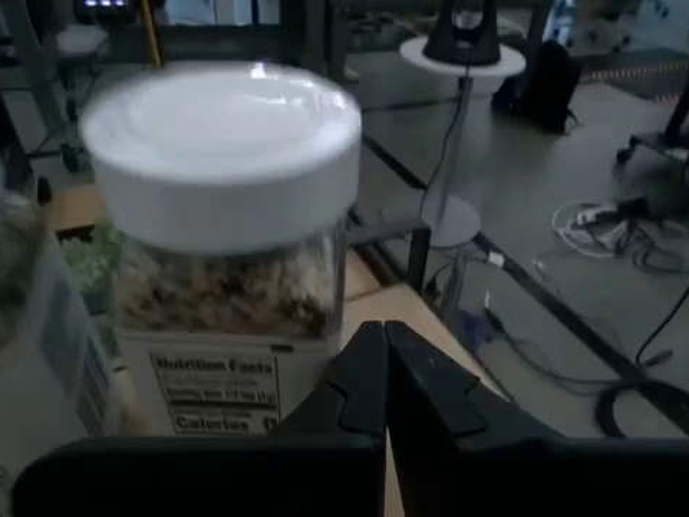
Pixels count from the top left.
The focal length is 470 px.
Seen from the camera, of the spot at (570, 32) and the spot at (490, 328) the further one is the spot at (570, 32).
The spot at (520, 187) and the spot at (369, 150) are 0.75 meters apart.
distance from the spot at (484, 233) to the spot at (490, 328) is roughly 0.52 meters
The z-distance from the camera to the spot at (447, 63) is 1.40 meters.
